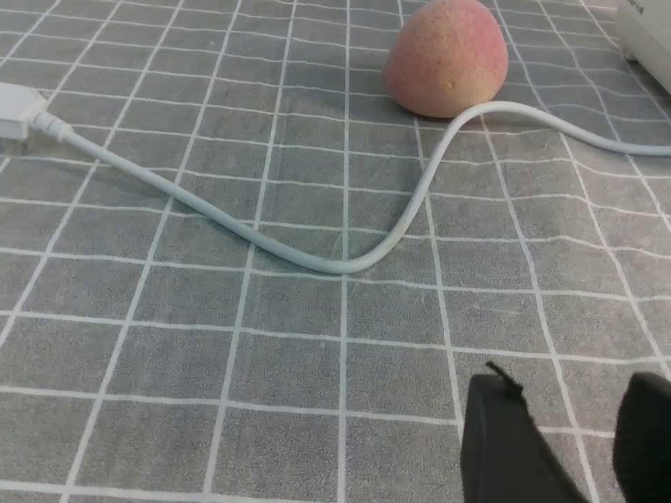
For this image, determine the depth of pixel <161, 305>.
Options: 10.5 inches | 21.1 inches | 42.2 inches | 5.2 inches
10.5 inches
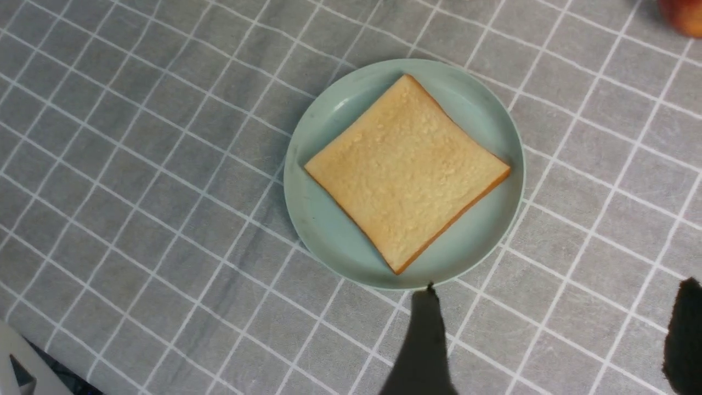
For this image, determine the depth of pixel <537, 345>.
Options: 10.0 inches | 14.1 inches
14.1 inches
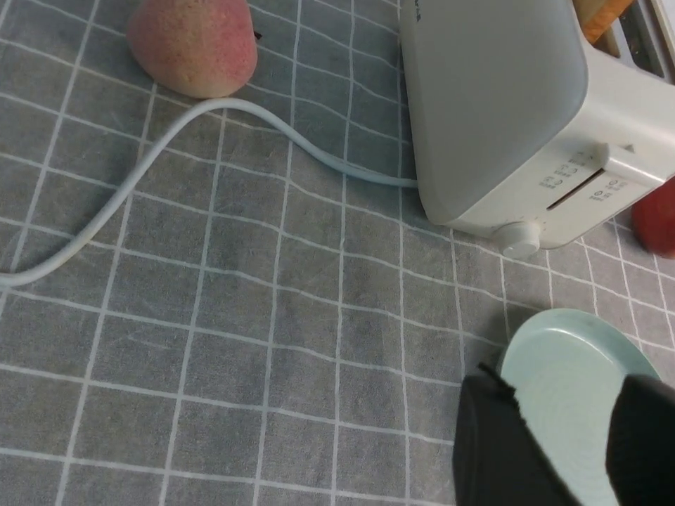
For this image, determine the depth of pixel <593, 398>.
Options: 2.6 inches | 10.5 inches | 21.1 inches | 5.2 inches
21.1 inches
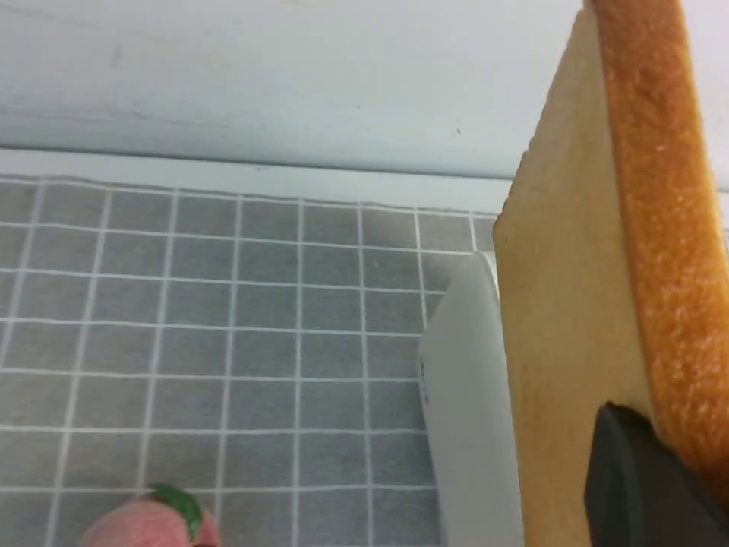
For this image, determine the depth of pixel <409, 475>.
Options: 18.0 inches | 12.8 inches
18.0 inches
